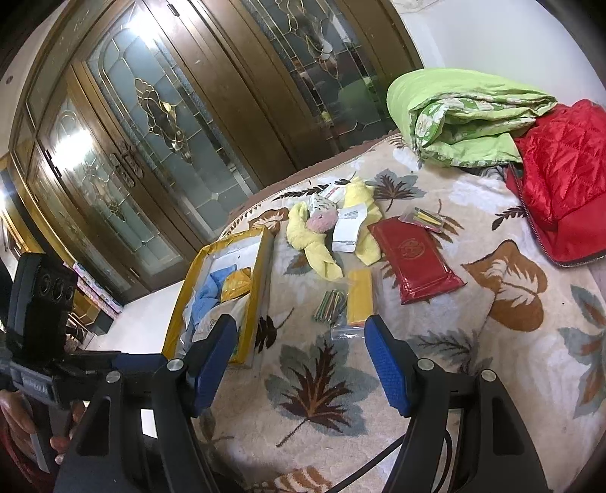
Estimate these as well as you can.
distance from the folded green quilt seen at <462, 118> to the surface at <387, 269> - 285 millimeters
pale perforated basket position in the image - Not in view
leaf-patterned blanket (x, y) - <318, 391>
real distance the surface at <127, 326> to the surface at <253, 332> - 2153 millimeters
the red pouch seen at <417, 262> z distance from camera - 266 millimeters
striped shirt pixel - Not in the image
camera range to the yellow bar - 272 millimeters
